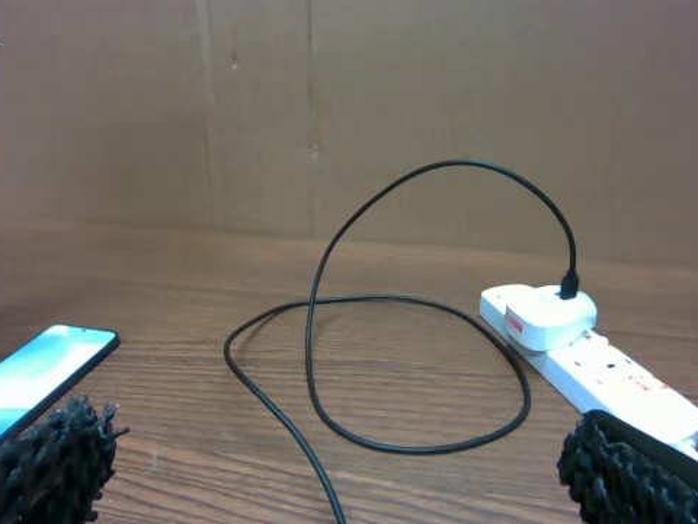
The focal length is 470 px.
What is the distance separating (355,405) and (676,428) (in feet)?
0.709

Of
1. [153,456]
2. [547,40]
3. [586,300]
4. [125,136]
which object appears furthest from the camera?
[125,136]

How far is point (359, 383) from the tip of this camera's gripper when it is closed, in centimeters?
29.7

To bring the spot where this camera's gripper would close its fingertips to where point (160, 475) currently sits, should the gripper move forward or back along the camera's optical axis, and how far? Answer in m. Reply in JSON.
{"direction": "forward", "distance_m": 0.209}

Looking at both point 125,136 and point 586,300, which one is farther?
point 125,136

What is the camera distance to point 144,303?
499 mm

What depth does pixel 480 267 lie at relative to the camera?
57.2 centimetres

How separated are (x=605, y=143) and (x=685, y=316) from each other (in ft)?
0.684

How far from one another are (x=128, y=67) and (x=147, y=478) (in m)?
0.524

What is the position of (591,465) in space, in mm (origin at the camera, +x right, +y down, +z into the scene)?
(47, 39, 91)

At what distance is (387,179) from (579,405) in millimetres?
355

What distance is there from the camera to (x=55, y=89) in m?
0.643

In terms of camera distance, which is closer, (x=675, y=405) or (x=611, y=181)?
(x=675, y=405)

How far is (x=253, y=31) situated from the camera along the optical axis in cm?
56.4

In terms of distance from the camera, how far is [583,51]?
1.666 feet

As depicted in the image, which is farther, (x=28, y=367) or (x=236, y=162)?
(x=236, y=162)

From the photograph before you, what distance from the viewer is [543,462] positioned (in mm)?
312

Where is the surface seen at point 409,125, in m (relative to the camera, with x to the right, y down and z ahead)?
(0.074, -0.166, 0.575)

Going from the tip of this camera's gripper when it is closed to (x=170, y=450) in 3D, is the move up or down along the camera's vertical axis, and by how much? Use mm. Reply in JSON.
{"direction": "down", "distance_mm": 95}

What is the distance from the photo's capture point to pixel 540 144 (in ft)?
1.823

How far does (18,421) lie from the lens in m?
0.336

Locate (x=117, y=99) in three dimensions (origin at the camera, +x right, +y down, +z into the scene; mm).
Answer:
(-313, -219, 632)

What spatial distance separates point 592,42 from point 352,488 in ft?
1.653

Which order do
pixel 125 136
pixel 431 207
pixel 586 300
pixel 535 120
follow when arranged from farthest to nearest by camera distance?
pixel 125 136 → pixel 431 207 → pixel 535 120 → pixel 586 300

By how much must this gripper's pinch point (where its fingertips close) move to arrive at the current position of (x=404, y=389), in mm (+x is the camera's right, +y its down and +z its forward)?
(45, 67, 282)

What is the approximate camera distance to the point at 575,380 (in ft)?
1.158

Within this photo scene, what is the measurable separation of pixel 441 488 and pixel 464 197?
1.270 ft
